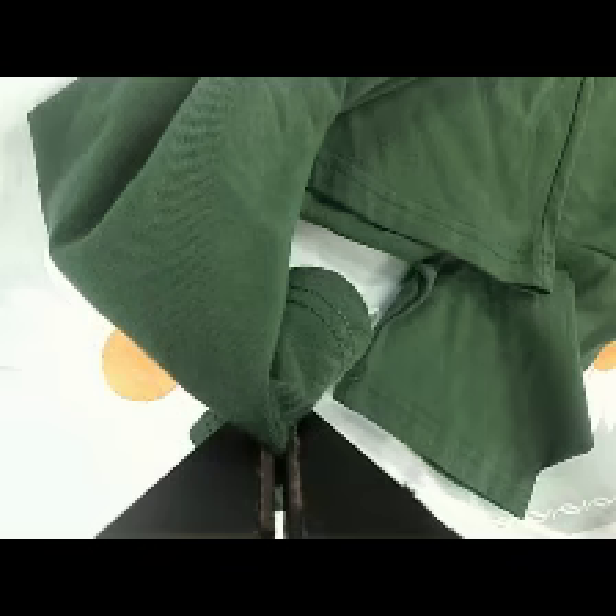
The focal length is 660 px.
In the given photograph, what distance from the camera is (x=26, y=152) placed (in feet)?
0.804

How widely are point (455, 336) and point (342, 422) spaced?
0.249ft

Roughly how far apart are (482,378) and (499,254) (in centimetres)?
7.4

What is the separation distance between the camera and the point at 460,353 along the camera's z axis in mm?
356

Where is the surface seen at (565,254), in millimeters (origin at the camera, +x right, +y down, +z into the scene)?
(154, -36, 364)

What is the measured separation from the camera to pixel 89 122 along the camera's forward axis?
235mm

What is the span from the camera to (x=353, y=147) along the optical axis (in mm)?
296

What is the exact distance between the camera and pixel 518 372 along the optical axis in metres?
0.373

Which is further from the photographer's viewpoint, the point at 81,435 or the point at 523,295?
the point at 523,295

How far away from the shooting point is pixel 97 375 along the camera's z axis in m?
0.272

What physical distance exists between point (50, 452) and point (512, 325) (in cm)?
24.5

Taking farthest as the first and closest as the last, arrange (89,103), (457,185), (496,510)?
1. (496,510)
2. (457,185)
3. (89,103)

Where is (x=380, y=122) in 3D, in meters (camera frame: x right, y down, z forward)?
(0.042, -0.089, 0.297)

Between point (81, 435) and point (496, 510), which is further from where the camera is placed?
point (496, 510)

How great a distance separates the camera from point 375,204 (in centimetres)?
30.3

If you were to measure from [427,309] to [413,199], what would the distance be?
0.062m

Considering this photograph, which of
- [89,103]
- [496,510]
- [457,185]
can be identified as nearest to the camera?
[89,103]

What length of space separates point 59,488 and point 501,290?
241mm

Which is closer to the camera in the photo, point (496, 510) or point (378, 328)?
point (378, 328)

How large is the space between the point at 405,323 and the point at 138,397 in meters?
0.138

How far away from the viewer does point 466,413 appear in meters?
0.366

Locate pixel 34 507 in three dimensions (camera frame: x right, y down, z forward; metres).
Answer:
(-0.103, 0.077, 0.269)

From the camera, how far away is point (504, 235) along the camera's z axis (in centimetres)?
33.4
